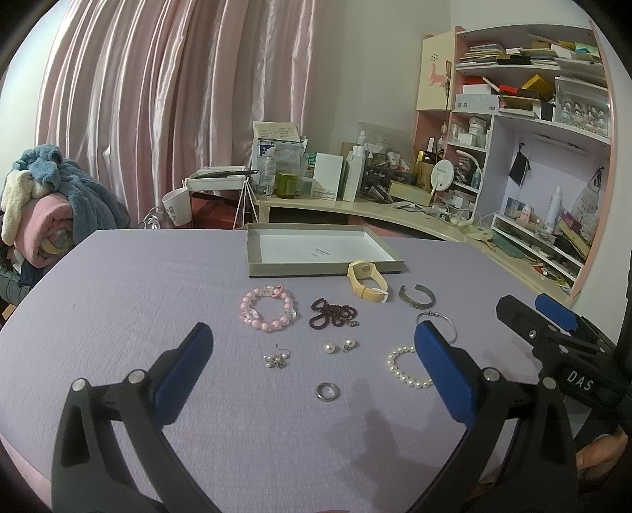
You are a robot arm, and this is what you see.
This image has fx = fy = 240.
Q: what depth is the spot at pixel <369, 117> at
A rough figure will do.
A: Close to 1165 mm.
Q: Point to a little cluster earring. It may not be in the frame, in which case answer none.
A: <276, 359>
